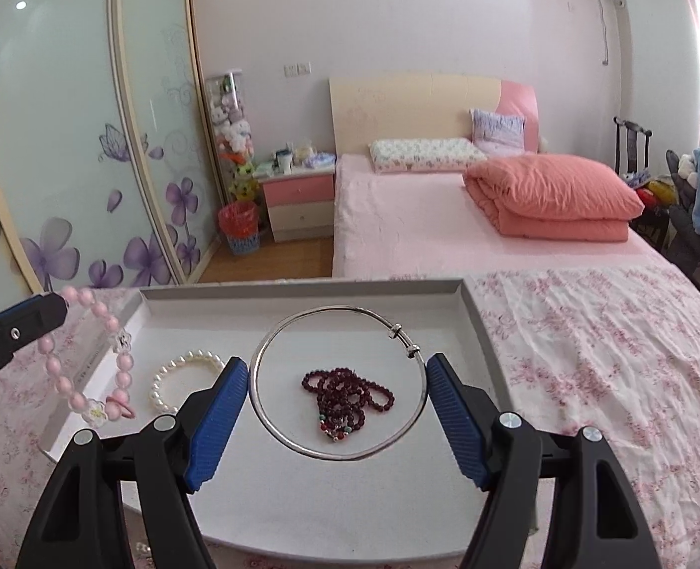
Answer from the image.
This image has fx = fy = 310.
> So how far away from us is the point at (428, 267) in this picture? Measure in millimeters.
866 mm.
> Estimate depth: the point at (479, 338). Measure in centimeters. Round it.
21 cm.
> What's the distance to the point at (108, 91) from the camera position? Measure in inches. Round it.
32 in.
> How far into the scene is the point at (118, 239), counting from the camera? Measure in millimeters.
1042 mm.
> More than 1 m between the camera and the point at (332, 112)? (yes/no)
Yes.
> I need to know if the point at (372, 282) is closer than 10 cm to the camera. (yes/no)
No.
